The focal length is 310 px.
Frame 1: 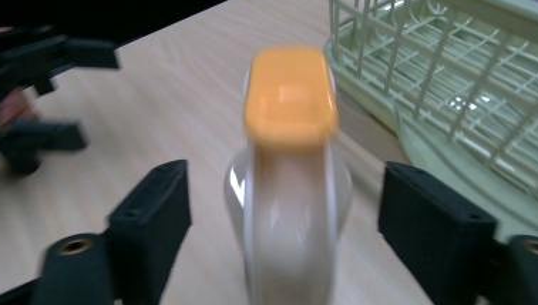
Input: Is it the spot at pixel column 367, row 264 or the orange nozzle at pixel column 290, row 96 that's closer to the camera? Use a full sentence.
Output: Of the two, the spot at pixel column 367, row 264 and the orange nozzle at pixel column 290, row 96, the one nearest the camera is the orange nozzle at pixel column 290, row 96.
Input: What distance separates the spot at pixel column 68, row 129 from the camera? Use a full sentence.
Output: Measured from the camera, the spot at pixel column 68, row 129 is 18.3 centimetres away.
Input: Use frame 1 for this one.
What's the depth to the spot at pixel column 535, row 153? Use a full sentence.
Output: From where the picture was taken, the spot at pixel column 535, row 153 is about 26.3 centimetres away.
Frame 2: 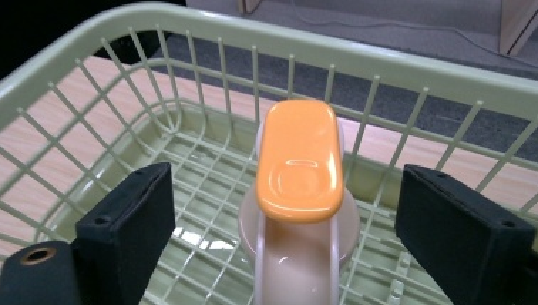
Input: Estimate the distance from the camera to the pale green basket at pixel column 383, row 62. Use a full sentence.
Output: In camera coordinates, the pale green basket at pixel column 383, row 62 has a depth of 19.2 centimetres.
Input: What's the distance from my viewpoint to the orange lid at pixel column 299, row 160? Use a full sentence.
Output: From the look of it, the orange lid at pixel column 299, row 160 is 9.3 centimetres from the camera.
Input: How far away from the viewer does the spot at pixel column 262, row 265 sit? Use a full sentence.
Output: From where the picture was taken, the spot at pixel column 262, row 265 is about 9.6 centimetres away.
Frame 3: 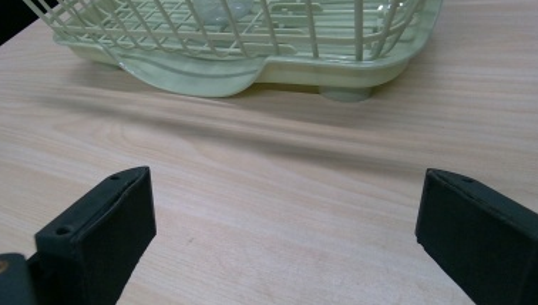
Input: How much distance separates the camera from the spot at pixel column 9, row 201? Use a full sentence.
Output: The spot at pixel column 9, row 201 is at a depth of 26.6 centimetres.
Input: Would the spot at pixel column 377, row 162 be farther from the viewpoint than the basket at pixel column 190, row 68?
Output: No.
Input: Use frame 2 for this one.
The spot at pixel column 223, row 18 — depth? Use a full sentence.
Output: The spot at pixel column 223, row 18 appears at a camera distance of 22.5 centimetres.
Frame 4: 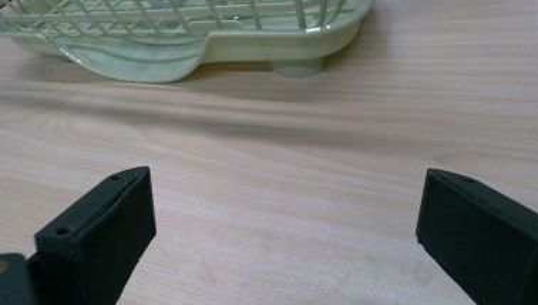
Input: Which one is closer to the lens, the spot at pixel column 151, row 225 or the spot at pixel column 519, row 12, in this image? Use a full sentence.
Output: For the spot at pixel column 151, row 225 versus the spot at pixel column 519, row 12, closer to the camera is the spot at pixel column 151, row 225.
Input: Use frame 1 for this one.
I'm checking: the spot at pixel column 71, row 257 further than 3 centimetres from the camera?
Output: Yes.
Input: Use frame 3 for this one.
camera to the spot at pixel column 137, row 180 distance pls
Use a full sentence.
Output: The z-distance from the camera to the spot at pixel column 137, row 180 is 8.4 centimetres.
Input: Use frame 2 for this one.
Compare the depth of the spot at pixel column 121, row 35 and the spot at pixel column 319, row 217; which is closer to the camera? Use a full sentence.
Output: Of the spot at pixel column 319, row 217 and the spot at pixel column 121, row 35, the one nearer the lens is the spot at pixel column 319, row 217.
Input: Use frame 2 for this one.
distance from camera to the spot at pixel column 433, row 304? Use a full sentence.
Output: The range from the camera to the spot at pixel column 433, row 304 is 22.7 centimetres.
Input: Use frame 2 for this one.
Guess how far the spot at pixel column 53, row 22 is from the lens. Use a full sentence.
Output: The distance from the camera to the spot at pixel column 53, row 22 is 124.7 centimetres.
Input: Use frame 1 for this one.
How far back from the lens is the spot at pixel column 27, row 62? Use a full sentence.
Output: The spot at pixel column 27, row 62 appears at a camera distance of 22.9 centimetres.
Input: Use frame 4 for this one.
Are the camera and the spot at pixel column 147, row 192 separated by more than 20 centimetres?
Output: No.
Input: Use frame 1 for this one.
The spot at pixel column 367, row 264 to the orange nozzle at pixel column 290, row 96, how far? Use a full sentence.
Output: As the crow flies, the spot at pixel column 367, row 264 to the orange nozzle at pixel column 290, row 96 is 17.9 centimetres.
